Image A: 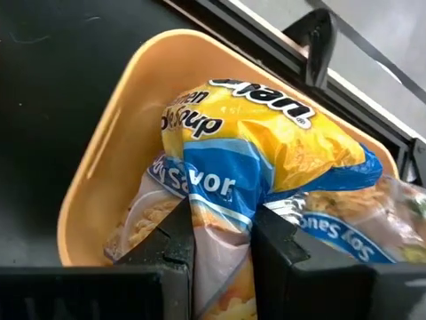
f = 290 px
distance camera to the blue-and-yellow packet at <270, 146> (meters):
0.085
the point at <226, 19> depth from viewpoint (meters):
0.251
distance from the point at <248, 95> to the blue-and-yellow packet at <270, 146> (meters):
0.024
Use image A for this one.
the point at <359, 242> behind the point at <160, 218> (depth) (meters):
0.068
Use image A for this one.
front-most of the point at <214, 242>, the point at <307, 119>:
point at <214, 242>
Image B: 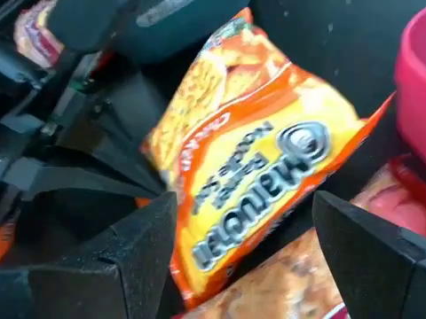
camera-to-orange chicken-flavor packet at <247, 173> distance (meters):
0.147
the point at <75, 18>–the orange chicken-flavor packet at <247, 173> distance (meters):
0.111
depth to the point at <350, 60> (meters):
0.184
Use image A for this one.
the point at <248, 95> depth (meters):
0.100
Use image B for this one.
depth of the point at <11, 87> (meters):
0.153
